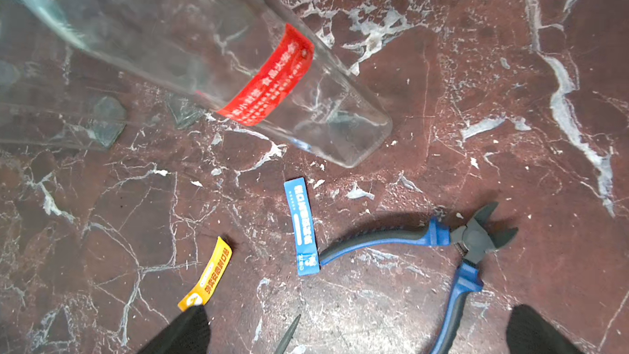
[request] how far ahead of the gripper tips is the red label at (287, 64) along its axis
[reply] About 7.9cm
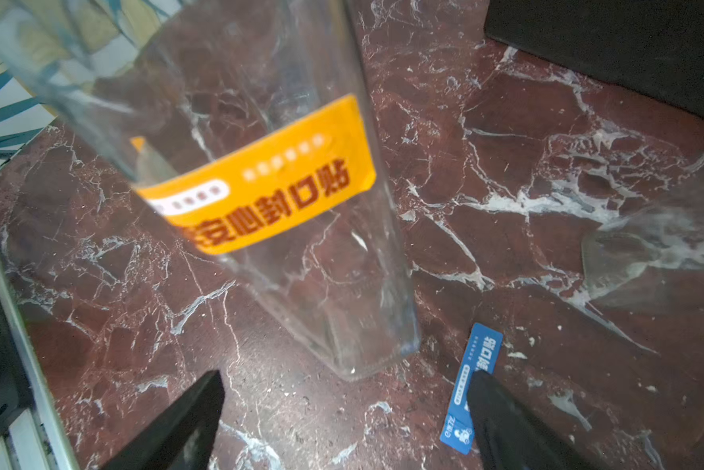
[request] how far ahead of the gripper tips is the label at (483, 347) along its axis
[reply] About 8.0cm
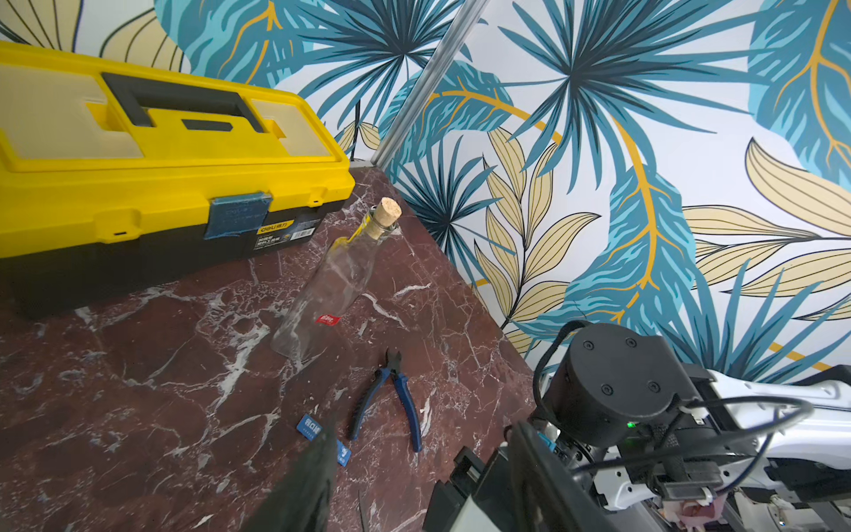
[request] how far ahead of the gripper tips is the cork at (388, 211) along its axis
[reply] About 20.4cm
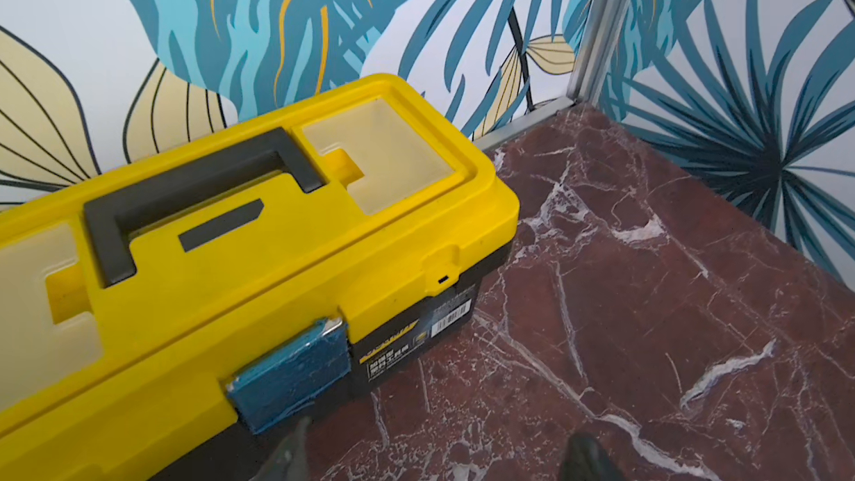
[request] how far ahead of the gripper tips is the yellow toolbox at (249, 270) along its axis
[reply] About 14.7cm
